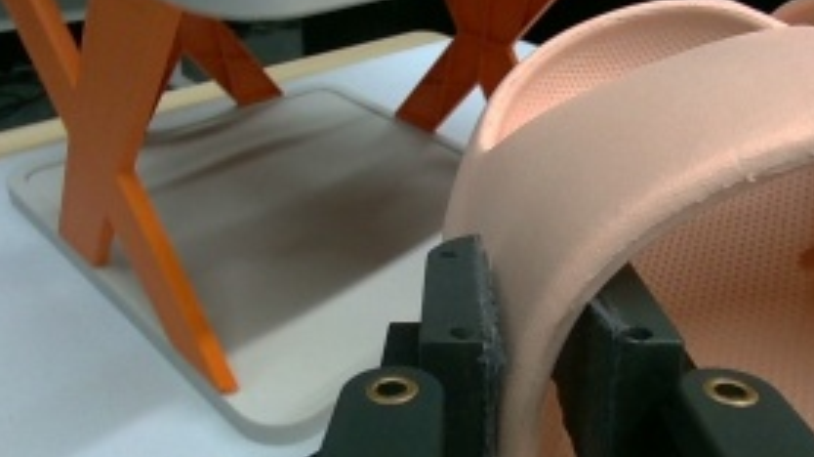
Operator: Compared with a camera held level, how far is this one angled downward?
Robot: 36 deg
